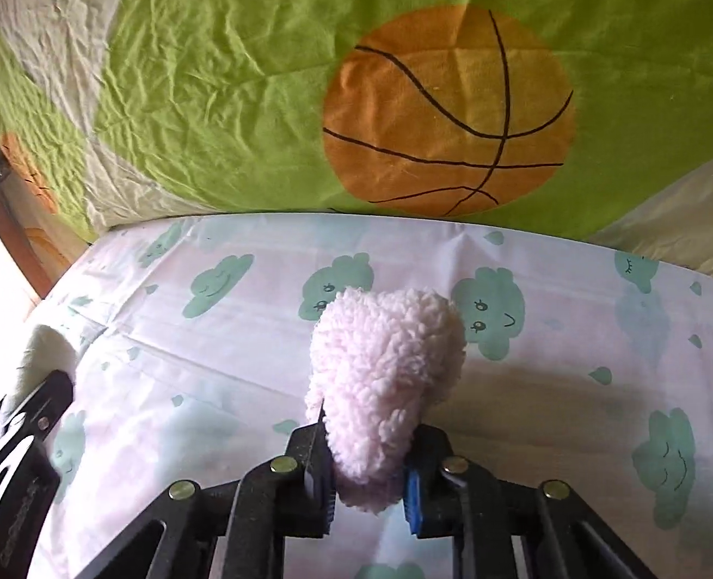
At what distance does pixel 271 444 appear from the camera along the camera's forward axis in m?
0.138

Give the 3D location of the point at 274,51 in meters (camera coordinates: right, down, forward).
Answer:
(-0.047, -0.136, 0.151)

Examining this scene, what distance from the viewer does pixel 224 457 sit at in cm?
13.5

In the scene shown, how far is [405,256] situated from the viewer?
22.0 centimetres

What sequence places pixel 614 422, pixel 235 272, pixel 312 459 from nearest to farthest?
pixel 312 459, pixel 614 422, pixel 235 272

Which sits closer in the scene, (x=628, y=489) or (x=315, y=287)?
(x=628, y=489)

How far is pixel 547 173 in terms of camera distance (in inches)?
6.78

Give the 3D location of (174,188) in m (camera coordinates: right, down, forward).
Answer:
(-0.166, -0.095, 0.264)

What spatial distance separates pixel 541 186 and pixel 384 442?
182 millimetres

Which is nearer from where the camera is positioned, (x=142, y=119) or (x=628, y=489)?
(x=628, y=489)

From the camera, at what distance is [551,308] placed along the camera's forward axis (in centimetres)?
17.1

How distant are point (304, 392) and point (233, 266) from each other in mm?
132

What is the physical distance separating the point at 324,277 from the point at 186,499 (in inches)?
6.66

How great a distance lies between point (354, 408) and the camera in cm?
8.9

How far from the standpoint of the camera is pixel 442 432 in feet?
0.310

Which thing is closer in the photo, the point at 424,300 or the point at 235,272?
the point at 424,300

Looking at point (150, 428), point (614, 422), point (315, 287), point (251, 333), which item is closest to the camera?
point (614, 422)

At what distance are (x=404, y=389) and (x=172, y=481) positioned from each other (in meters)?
0.129

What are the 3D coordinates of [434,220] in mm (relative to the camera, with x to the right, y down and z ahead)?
(55, -50, 232)

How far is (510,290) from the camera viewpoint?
186mm

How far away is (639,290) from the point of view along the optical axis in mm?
166

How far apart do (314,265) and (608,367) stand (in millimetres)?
195

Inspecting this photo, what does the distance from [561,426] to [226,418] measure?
6.38 inches
